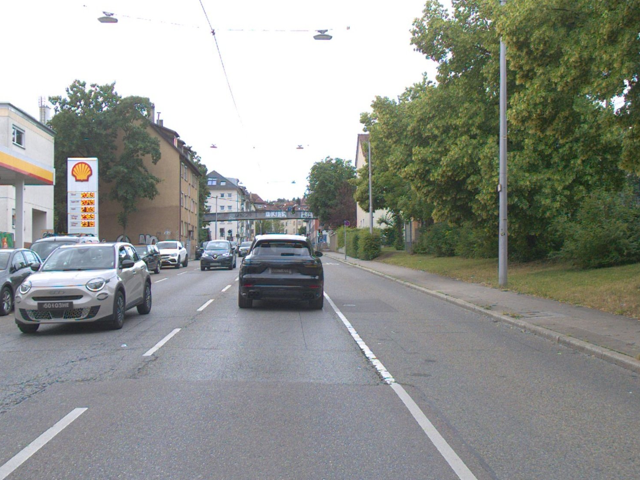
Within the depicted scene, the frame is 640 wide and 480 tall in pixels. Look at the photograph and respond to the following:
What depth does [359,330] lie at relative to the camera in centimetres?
1252

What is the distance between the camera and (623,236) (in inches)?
845

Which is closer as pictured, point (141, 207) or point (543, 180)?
point (543, 180)

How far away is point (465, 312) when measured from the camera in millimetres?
15654

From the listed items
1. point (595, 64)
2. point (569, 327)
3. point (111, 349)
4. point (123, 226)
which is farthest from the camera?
point (123, 226)

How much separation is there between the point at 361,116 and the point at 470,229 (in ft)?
105

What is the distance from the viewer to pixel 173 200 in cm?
6907

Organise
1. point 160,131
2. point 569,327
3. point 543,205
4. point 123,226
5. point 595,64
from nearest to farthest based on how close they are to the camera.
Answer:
point 569,327
point 595,64
point 543,205
point 123,226
point 160,131

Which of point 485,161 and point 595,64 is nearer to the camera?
point 595,64

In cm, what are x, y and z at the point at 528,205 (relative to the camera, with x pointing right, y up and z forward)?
(693, 111, 2336)

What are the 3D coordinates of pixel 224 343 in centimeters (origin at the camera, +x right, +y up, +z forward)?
(-148, -152, 1072)

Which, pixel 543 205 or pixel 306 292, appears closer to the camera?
pixel 306 292

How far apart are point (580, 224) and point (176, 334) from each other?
49.5ft

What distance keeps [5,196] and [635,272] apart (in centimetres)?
3910

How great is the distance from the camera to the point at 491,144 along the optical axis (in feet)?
76.2

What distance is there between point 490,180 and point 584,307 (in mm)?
9525

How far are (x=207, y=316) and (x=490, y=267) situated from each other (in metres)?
16.1

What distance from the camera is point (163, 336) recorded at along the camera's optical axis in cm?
1149

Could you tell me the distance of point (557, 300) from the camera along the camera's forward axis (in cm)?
1639

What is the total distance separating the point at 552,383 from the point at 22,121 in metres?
46.7

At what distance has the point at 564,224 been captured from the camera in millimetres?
22734

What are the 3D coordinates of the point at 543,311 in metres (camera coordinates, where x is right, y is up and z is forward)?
(4.56, -1.40, 14.40)

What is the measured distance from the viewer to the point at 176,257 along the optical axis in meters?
40.9
